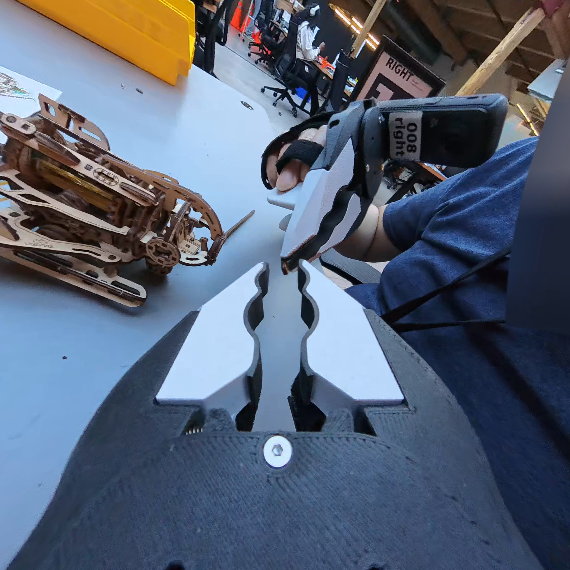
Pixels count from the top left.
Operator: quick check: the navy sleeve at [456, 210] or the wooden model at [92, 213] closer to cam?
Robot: The wooden model
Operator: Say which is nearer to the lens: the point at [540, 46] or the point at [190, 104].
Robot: The point at [190, 104]
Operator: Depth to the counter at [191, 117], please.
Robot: 41.8 centimeters
